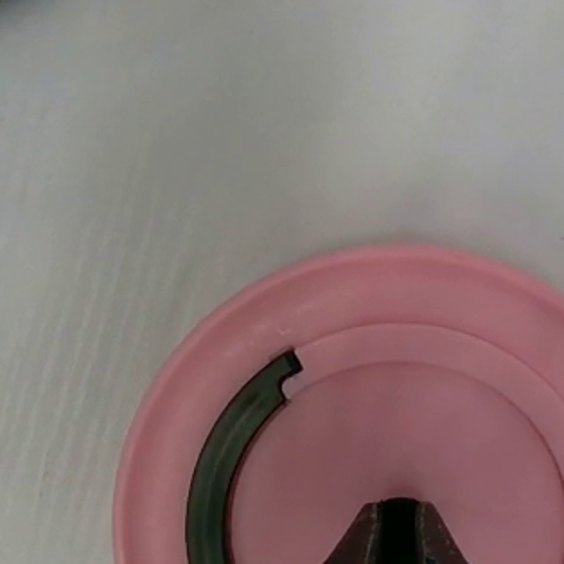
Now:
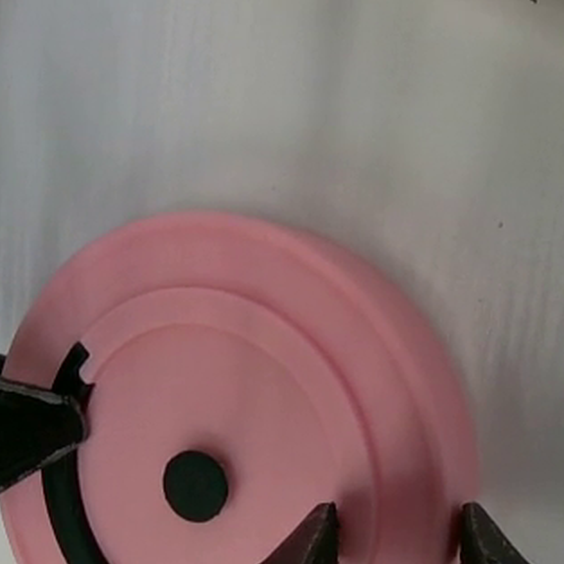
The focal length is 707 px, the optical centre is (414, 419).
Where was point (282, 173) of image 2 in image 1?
out of view
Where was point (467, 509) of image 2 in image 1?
on the gripper
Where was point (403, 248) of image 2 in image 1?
out of view
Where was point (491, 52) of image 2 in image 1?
out of view
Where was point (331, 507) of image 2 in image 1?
on the gripper
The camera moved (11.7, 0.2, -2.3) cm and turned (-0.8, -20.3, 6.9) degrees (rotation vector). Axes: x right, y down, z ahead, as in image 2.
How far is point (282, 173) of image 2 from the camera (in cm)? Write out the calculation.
Match in image 1: out of view, so can't triangulate
Estimated depth ≈ 16.2 cm
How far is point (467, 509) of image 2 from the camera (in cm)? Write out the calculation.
Match in image 1: it moves with the camera, so can't triangulate
Estimated depth ≈ 13.9 cm
